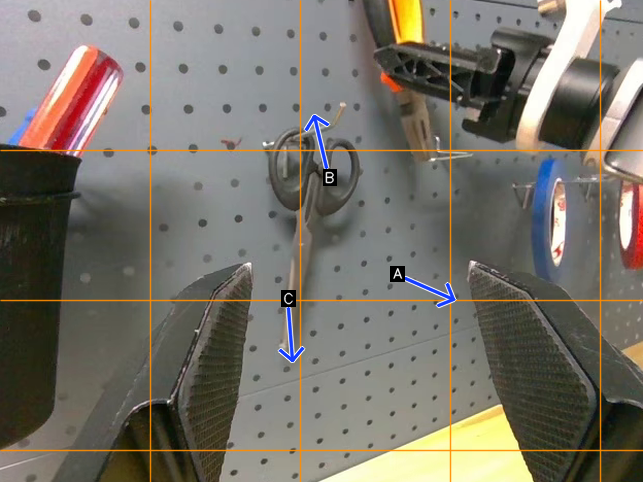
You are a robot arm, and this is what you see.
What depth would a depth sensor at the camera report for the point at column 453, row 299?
Around 15.6 in
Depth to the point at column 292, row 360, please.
Around 13.2 in
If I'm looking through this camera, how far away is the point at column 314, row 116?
Around 11.8 in
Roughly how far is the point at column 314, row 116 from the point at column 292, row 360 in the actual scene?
Around 7.7 in
